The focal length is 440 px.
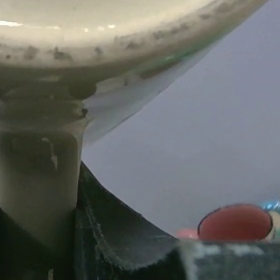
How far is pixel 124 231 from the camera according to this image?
0.278 ft

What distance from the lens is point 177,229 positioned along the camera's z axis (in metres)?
0.812

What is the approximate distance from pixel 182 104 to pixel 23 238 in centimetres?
66.0

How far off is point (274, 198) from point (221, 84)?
0.794 ft

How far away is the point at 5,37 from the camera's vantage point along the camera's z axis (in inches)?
2.26

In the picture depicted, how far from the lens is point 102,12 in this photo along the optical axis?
0.063m

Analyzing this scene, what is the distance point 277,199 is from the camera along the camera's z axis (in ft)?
2.839

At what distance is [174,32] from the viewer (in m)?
0.065

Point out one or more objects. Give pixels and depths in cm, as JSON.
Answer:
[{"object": "handle", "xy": [36, 162], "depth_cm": 8.9}]

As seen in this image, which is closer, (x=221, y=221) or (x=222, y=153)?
(x=221, y=221)

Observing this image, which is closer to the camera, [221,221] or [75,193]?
[75,193]

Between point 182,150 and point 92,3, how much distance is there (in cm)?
71.4

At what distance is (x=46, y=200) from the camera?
0.095m

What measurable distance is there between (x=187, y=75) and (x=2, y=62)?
68.9 centimetres

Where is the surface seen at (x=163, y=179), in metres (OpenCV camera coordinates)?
(0.035, 0.065, 0.775)

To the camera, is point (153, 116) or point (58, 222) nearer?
point (58, 222)

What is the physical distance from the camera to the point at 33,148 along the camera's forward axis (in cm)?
8.7

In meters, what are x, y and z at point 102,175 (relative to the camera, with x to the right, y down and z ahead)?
(-0.064, 0.060, 0.734)
